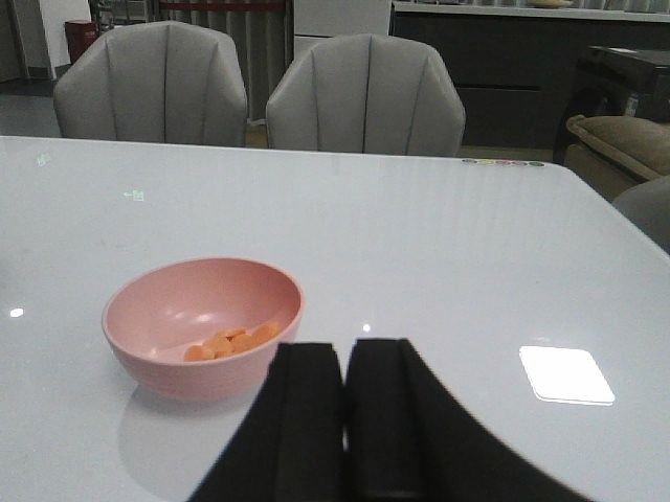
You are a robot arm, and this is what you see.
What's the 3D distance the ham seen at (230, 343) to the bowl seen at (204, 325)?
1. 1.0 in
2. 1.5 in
1. 1.0 in
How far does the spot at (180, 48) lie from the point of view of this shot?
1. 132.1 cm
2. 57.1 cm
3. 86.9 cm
1. 132.1 cm
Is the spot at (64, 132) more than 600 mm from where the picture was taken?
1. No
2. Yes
2. Yes
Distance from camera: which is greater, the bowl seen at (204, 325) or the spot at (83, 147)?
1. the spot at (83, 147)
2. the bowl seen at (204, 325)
1. the spot at (83, 147)
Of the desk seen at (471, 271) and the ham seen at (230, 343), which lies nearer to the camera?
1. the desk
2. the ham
2. the ham
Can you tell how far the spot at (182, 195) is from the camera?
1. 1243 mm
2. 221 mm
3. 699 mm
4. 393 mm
3. 699 mm
